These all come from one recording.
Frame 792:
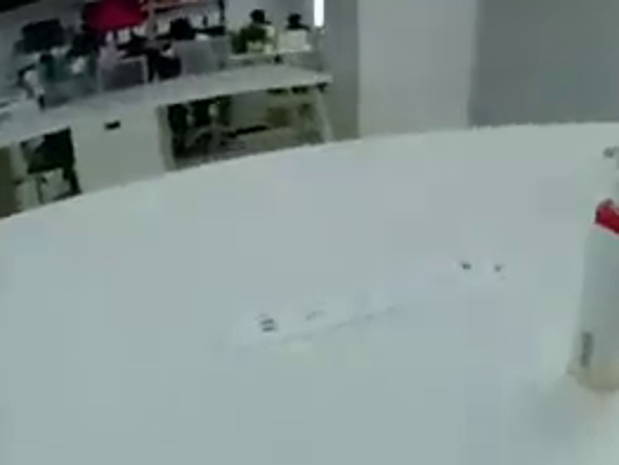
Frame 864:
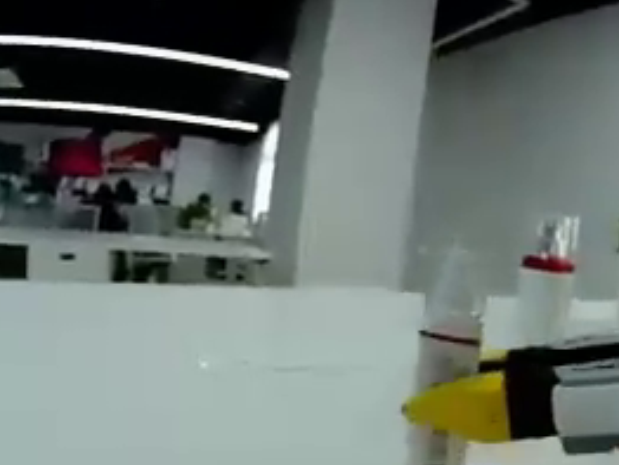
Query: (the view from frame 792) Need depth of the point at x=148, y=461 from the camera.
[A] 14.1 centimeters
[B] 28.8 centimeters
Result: B
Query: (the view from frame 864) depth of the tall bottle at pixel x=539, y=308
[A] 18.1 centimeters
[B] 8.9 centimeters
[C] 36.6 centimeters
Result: C
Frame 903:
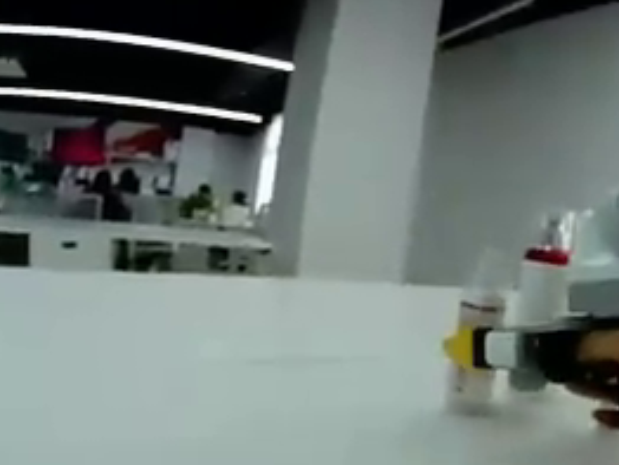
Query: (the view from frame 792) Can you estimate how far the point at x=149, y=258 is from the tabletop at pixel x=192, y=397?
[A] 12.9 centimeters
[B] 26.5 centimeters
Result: B
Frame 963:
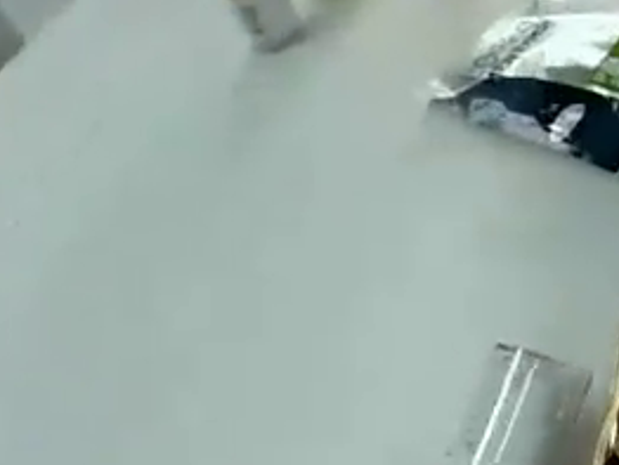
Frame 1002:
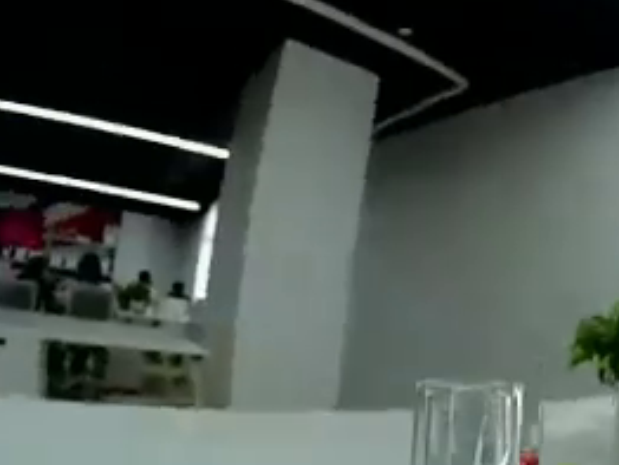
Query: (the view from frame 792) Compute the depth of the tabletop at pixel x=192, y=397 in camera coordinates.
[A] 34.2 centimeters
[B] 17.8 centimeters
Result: A
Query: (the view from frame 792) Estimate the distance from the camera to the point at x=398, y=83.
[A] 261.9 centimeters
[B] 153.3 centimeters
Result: A
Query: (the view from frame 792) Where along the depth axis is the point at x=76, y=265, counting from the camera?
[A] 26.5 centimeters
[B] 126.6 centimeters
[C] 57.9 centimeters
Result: C
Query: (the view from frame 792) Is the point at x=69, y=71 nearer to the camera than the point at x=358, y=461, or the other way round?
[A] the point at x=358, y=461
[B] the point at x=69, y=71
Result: A
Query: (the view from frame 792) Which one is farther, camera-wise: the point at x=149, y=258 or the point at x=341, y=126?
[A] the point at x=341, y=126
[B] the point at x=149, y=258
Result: A
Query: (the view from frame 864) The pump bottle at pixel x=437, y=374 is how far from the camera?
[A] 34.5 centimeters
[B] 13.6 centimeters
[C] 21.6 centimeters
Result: C
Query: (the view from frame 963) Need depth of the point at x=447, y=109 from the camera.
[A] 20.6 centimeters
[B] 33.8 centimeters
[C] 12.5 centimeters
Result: A
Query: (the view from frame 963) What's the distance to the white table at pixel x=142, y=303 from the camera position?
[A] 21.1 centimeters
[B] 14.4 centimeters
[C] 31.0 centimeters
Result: A
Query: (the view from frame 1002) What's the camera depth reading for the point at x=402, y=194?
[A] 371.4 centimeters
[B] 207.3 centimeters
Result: A
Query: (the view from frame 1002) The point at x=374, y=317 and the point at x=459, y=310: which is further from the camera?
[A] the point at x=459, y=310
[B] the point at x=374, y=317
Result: B
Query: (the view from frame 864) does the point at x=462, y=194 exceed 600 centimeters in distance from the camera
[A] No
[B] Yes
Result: A
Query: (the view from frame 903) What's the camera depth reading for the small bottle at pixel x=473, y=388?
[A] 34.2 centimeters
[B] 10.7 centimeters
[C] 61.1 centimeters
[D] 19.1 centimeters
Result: A
